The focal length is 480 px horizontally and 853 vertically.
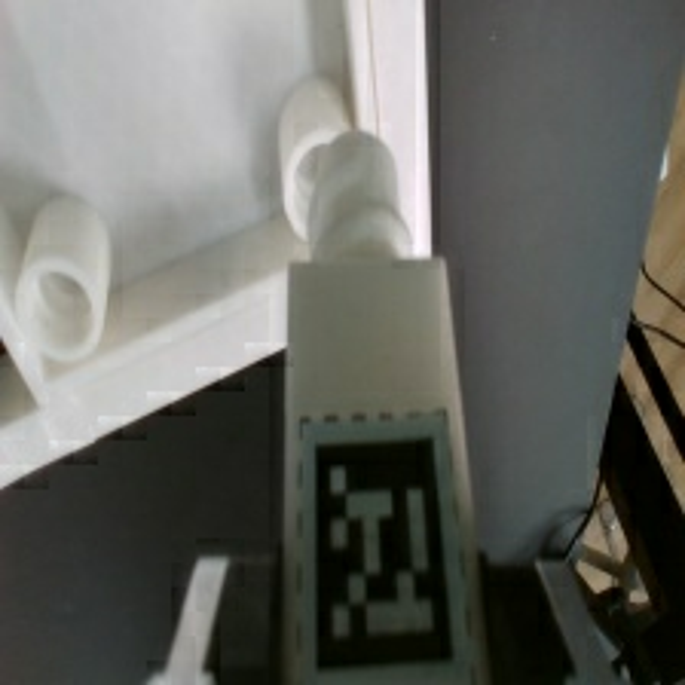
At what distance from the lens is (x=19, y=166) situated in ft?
0.664

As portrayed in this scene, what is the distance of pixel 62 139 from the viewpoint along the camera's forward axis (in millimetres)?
202

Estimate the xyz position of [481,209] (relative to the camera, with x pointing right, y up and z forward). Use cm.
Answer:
(7.4, 4.0, 26.6)

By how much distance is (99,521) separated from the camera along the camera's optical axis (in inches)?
11.94

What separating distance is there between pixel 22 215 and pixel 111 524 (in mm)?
137

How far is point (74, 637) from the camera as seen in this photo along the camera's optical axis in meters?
0.346

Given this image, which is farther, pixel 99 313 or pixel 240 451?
pixel 240 451

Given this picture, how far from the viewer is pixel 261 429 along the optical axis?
0.301 metres

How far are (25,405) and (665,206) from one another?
4.860 ft

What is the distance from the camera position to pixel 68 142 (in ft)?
0.665

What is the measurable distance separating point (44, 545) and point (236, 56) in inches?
8.77

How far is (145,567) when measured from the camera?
33.1 centimetres

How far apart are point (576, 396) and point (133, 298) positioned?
0.300 m

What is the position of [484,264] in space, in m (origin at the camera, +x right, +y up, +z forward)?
(0.081, 0.024, 0.283)

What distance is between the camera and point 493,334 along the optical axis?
309mm

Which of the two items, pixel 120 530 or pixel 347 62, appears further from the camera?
pixel 120 530

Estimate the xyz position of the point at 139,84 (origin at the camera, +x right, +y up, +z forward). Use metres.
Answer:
(-0.085, 0.058, 0.199)

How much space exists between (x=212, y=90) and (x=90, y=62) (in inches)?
1.84

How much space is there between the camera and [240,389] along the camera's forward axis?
28.4cm

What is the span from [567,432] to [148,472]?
0.301m

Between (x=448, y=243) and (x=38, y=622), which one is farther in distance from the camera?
(x=38, y=622)

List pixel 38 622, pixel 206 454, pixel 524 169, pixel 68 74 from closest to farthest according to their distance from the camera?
pixel 68 74 → pixel 524 169 → pixel 206 454 → pixel 38 622

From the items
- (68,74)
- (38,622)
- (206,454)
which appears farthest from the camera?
(38,622)
